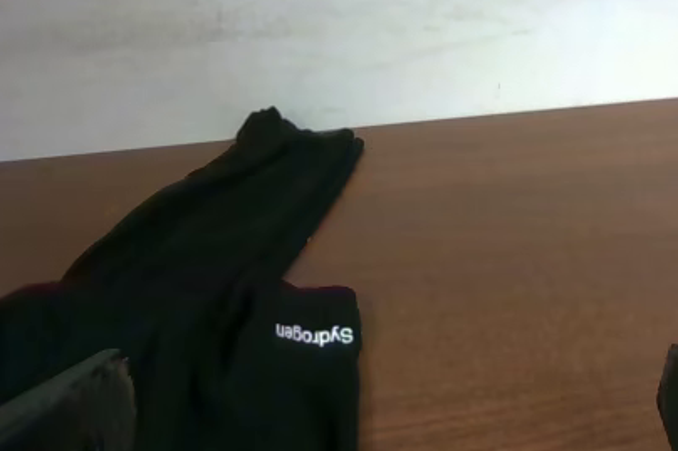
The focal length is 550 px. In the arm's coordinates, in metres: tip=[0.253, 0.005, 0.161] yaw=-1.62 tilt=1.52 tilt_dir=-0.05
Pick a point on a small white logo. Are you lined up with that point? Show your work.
Small white logo: pixel (341, 334)
Spot straight below the gripper: below the image
Gap right in the image ≈ -0.044 m
Gap up in the image ≈ 0.170 m
Image right, in the arm's axes = (cos(yaw), sin(yaw)) = (cos(-1.62), sin(-1.62)) = (-0.049, -0.999)
Image up, in the arm's axes = (-sin(yaw), cos(yaw)) = (0.999, -0.049)
Move = gap right × image right + gap up × image up = -0.044 × (-0.049, -0.999) + 0.170 × (0.999, -0.049) = (0.172, 0.036) m
Target = tip + move = (0.253, 0.005) + (0.172, 0.036) = (0.425, 0.041) m
Length of the move = √(0.172² + 0.036²) = 0.176 m
Lined up (within 0.02 m)? 0.176 ≥ 0.02, so no
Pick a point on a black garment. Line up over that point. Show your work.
Black garment: pixel (173, 294)
Spot straight below the gripper: below the image
Gap right in the image ≈ -0.156 m
Gap up in the image ≈ 0.207 m
Image right, in the arm's axes = (cos(yaw), sin(yaw)) = (cos(-1.62), sin(-1.62)) = (-0.049, -0.999)
Image up, in the arm's axes = (-sin(yaw), cos(yaw)) = (0.999, -0.049)
Move = gap right × image right + gap up × image up = -0.156 × (-0.049, -0.999) + 0.207 × (0.999, -0.049) = (0.214, 0.146) m
Target = tip + move = (0.253, 0.005) + (0.214, 0.146) = (0.467, 0.151) m
Length of the move = √(0.214² + 0.146²) = 0.259 m
Lined up before moving (within 0.02 m)? 0.259 ≥ 0.02, so no
